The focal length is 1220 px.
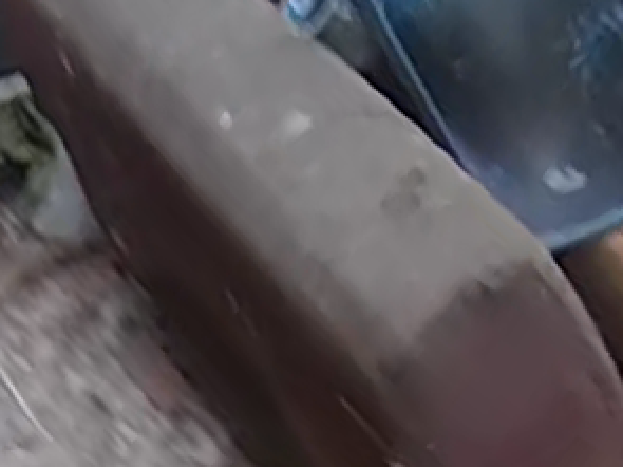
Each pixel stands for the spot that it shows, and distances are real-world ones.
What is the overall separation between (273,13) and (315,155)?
0.237 m

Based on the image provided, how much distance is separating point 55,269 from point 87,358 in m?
0.198

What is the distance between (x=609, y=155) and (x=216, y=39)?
0.398 m

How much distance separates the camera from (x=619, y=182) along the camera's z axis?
1.219 meters

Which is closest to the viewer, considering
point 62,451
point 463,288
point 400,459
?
point 463,288

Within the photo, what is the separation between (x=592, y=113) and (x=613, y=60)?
55mm

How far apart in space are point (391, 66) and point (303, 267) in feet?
0.879

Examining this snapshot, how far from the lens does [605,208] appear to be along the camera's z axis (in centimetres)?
122.8

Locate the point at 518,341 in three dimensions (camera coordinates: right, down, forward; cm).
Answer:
(17.1, 8.9, 100.2)

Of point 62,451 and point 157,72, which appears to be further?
point 62,451

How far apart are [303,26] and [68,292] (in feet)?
2.555

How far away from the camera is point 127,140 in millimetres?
1256

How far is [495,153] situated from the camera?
120.0 centimetres

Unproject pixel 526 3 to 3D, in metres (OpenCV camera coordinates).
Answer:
(0.208, -0.220, 1.194)

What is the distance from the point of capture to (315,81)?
1154mm

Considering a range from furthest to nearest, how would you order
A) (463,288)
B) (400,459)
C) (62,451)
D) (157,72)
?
1. (62,451)
2. (157,72)
3. (400,459)
4. (463,288)

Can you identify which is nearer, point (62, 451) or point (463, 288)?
point (463, 288)

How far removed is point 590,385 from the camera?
1118mm

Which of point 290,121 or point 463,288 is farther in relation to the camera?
point 290,121

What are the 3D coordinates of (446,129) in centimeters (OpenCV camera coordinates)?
(13.0, -9.8, 118.2)

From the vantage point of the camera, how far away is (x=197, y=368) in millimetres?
1679

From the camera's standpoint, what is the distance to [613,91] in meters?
1.203

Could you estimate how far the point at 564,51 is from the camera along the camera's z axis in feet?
3.924
